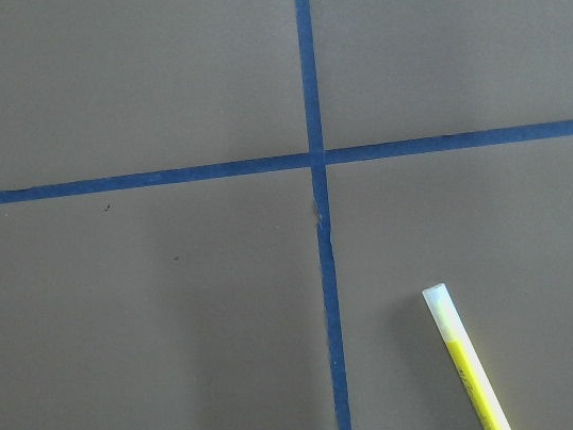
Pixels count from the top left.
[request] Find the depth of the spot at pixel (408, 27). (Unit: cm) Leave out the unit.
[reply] 33.8
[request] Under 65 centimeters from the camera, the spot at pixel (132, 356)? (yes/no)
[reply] Yes.
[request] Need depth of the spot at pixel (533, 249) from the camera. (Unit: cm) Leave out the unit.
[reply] 32.3
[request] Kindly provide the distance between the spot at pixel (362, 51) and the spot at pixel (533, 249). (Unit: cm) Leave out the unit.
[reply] 17.6
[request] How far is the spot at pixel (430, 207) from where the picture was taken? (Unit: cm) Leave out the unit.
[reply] 33.3
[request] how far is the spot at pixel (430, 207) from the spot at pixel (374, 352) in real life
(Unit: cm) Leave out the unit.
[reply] 10.7
